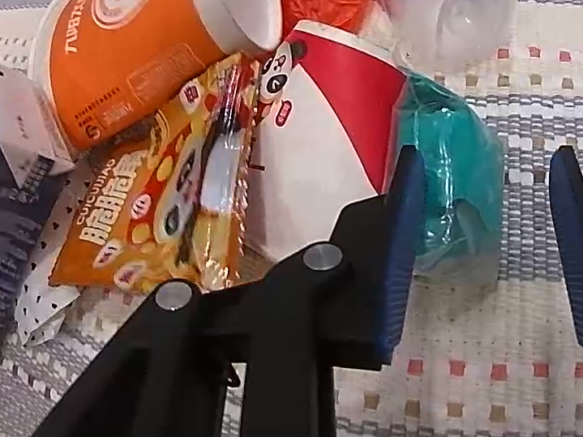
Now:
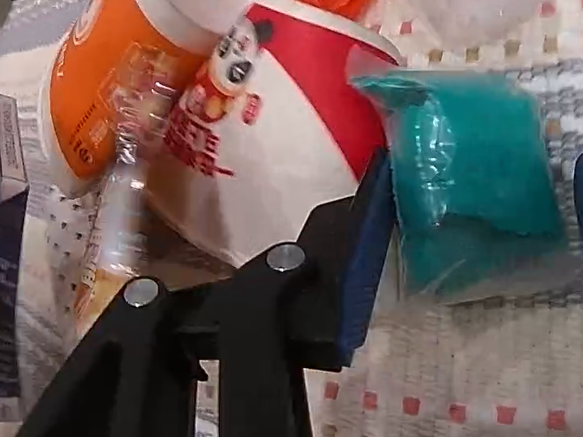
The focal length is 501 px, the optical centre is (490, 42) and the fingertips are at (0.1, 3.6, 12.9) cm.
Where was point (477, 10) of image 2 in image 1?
[454, 47]
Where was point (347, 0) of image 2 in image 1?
[342, 21]
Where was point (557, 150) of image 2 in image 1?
[506, 160]
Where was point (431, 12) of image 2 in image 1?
[418, 43]
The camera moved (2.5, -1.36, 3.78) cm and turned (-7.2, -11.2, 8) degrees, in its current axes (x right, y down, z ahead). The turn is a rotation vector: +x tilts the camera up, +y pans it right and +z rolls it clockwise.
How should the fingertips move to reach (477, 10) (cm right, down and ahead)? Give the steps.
Match in image 1: (454, 47)
Lens distortion: small
With the camera's turn undone = (454, 47) rotated by (7.2, 11.2, -8) degrees = (549, -18)
Shift in x = 549 - 477 = 72 px
Pixels from centre = 549 - 490 = 59 px
Depth = (focal length * move right - pixels from centre * move ahead) / shift = (501 * 2.5 - 59 * 3.78) / 72 = (1252.5 - 223.02) / 72 = 1029.48 / 72 = 14.3 cm
Right of the camera = (x - centre x) * depth / focal length = (477 - 490) * 14.3 / 501 = -0.4 cm
Down from the camera = (y - centre y) * depth / focal length = (10 - 42) * 14.3 / 501 = -0.9 cm
Offset = (right, down, depth) - fingertips = (-0.4, -0.9, 14.3) - (0.1, 3.6, 12.9) = (-0.5, -4.5, 1.4) cm
Would closing now pinch that exact spot? no
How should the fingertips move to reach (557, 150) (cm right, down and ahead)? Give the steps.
Match in image 1: (506, 160)
Lens distortion: small
With the camera's turn undone = (506, 160) rotated by (7.2, 11.2, -8) degrees = (617, 87)
Shift in y = 87 - 150 = -63 px
Pixels from centre = 87 - 42 = 45 px
Depth = (focal length * move down - pixels from centre * move ahead) / shift = (501 * (-1.36) - 45 * 3.78) / (-63) = (-681.36 - 170.1) / (-63) = -851.46 / (-63) = 13.5 cm
Right of the camera = (x - centre x) * depth / focal length = (557 - 490) * 13.5 / 501 = 1.8 cm
Down from the camera = (y - centre y) * depth / focal length = (150 - 42) * 13.5 / 501 = 2.9 cm
Offset = (right, down, depth) - fingertips = (1.8, 2.9, 13.5) - (0.1, 3.6, 12.9) = (1.7, -0.7, 0.6) cm
Would closing now pinch that exact spot? maybe
